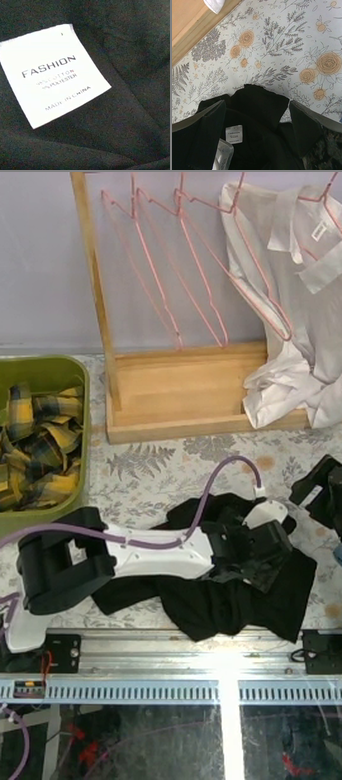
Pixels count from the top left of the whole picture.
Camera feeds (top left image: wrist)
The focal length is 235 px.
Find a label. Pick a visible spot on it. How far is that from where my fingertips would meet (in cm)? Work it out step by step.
Where the fingertips would meet: pixel (113, 126), depth ≈ 14.9 cm
Label: pixel (51, 73), depth ≈ 9.1 cm
Forward = object depth - fingertip depth = 9.1 - 14.9 = -5.8 cm
Right of the fingertips ≈ -2.2 cm
Down from the fingertips ≈ -2.8 cm
Straight-line distance = sqrt(forward^2 + right^2 + down^2) = sqrt((-5.8)^2 + (-2.2)^2 + (-2.8)^2) = 6.8 cm
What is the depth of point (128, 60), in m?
0.10
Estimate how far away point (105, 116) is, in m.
0.10
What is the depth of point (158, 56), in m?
0.10
